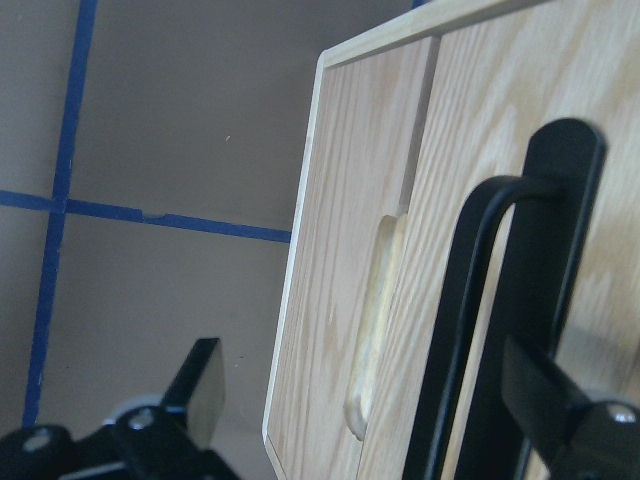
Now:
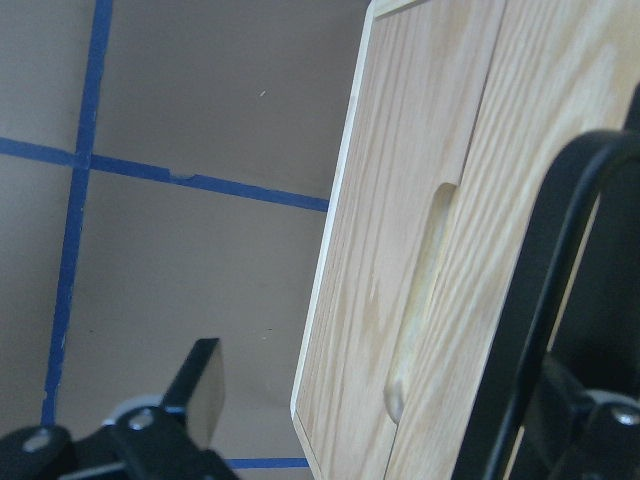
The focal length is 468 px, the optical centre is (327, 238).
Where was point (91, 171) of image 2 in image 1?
[67, 215]
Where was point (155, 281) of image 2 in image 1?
[129, 315]
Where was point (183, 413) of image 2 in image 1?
on the gripper
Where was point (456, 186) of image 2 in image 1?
[396, 218]
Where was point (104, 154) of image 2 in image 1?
[79, 198]
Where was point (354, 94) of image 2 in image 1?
[310, 135]
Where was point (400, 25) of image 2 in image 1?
[346, 76]
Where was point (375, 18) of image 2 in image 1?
[325, 69]
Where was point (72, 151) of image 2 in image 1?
[48, 197]
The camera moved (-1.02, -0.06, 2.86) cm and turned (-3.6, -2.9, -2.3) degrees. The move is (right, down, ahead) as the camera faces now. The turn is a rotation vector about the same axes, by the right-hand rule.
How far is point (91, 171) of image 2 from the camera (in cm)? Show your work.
Same point in image 1: (67, 215)
Lens distortion: small
Without the rotation = (67, 215) rotated by (3.6, 2.9, 2.3) degrees = (97, 177)
Parallax in x = 97 − 91 = 6 px, too small to triangulate
Depth ≈ 30.6 cm
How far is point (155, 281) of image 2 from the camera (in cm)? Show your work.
Same point in image 1: (129, 315)
Lens distortion: small
Without the rotation = (129, 315) rotated by (3.6, 2.9, 2.3) degrees = (156, 277)
Parallax in y = 277 − 281 = -4 px, too small to triangulate
Depth ≈ 33.9 cm
